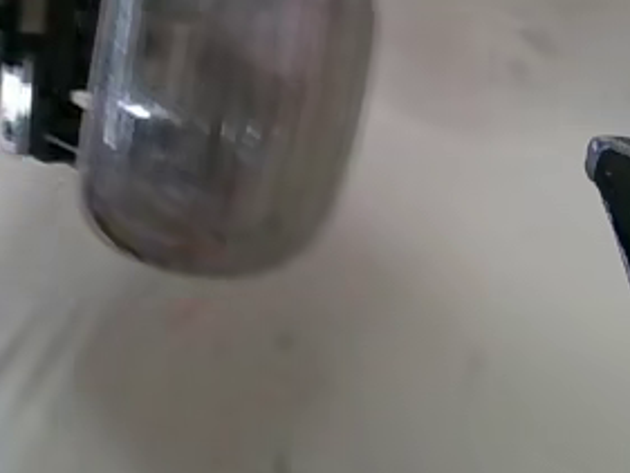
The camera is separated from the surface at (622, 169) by 9.9 centimeters.
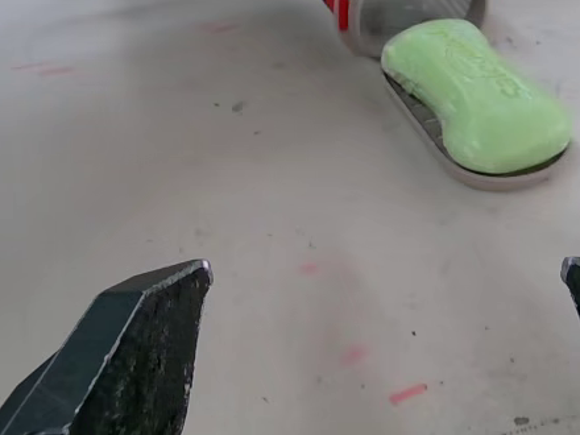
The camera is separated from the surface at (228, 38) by 29.9 centimeters.
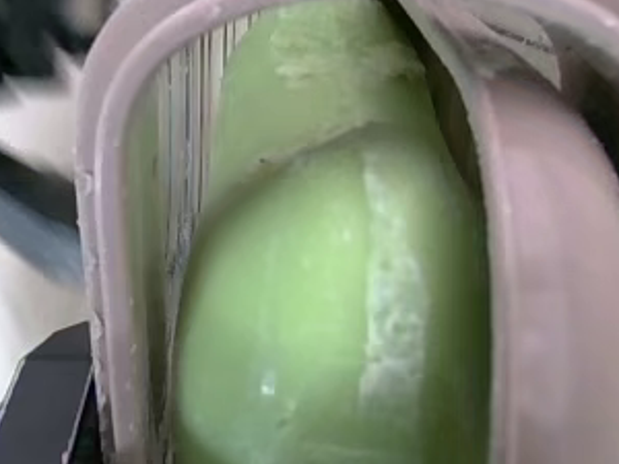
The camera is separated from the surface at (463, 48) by 6.3 centimeters.
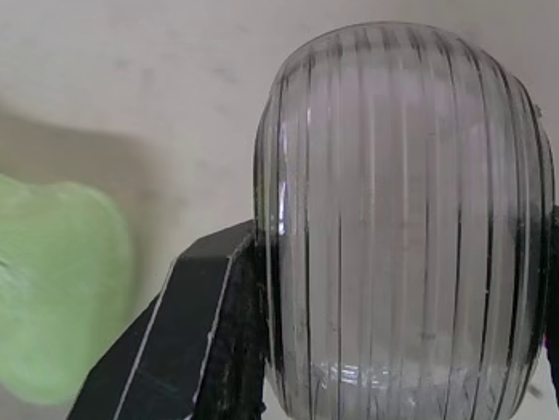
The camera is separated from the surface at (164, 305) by 7.3 centimeters.
